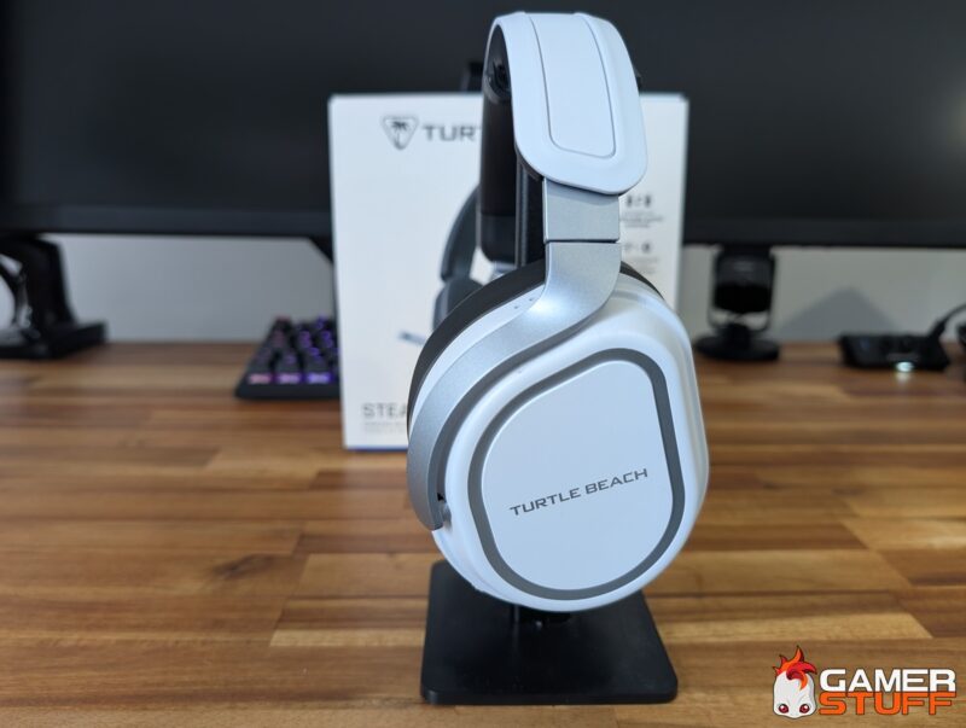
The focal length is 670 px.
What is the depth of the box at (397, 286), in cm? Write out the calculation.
Opposite edges: (333, 266), (681, 266)
Actual size ≈ 26.4 cm
Size in the image = 681 − 333 = 348 px
Depth = focal length × actual size / size in the image = 670 × 26.4 / 348 = 50.8 cm
